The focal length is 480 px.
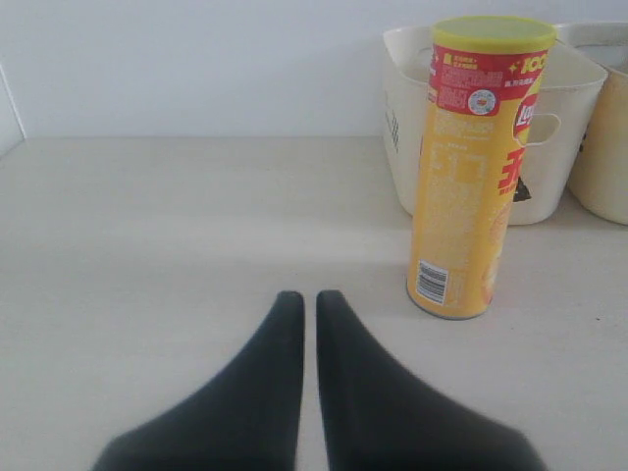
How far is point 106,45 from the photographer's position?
62.3 cm

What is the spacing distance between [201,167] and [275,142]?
113mm

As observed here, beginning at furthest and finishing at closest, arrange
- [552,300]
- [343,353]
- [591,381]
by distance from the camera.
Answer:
[552,300], [591,381], [343,353]

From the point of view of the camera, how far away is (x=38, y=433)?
0.973 feet

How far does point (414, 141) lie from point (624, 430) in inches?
10.36

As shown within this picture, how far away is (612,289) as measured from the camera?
15.40 inches

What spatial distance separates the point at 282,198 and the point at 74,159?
0.30 meters

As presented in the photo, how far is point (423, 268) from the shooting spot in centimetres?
35.8

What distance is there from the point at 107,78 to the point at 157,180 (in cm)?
17.7

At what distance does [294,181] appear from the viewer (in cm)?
56.8

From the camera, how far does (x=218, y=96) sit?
2.146 ft

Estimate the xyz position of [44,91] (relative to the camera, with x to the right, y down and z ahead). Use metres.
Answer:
(-0.362, -0.165, 0.661)

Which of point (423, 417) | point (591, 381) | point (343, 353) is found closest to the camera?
point (423, 417)

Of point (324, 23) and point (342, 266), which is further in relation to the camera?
point (324, 23)

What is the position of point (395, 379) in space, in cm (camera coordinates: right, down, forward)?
(1.3, 2.6, 7.6)

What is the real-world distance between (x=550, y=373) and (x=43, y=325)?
14.52 inches

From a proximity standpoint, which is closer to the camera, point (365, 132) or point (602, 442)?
point (602, 442)

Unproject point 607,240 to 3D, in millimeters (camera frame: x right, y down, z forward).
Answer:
(271, 25, 448)

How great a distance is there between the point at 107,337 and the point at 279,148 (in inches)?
13.94

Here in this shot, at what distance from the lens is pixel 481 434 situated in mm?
57

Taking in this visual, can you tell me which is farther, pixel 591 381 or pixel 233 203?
pixel 233 203

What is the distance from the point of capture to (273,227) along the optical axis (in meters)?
0.48

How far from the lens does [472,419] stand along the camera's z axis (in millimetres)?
62
